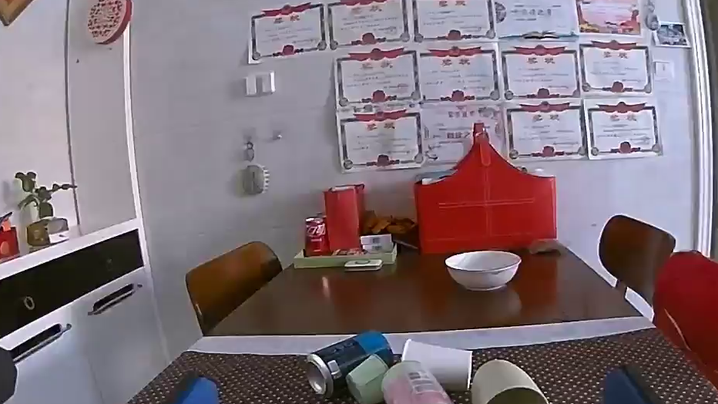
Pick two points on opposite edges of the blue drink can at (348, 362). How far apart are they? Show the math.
Real span ~ 12.2 cm
Edges: (309, 381), (388, 344)
Span in the image = sqrt((388 - 309)**2 + (381 - 344)**2) = 87 px
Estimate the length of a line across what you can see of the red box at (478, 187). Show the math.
Real span ~ 41.6 cm
Edges: (413, 191), (554, 183)
Span in the image = sqrt((554 - 413)**2 + (191 - 183)**2) = 141 px
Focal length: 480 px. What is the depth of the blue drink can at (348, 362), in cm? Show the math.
Distance from the camera = focal length * real span / span in the image = 480 * 12.2 / 87 = 67.3 cm
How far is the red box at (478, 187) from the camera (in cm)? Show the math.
Distance from the camera = focal length * real span / span in the image = 480 * 41.6 / 141 = 141.6 cm
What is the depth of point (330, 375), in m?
0.602
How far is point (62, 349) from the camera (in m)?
1.145
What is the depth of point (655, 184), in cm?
153.0
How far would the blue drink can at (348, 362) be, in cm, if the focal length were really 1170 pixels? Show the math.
Distance from the camera = focal length * real span / span in the image = 1170 * 12.2 / 87 = 164.1 cm
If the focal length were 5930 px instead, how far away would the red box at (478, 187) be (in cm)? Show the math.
Distance from the camera = focal length * real span / span in the image = 5930 * 41.6 / 141 = 1749.6 cm
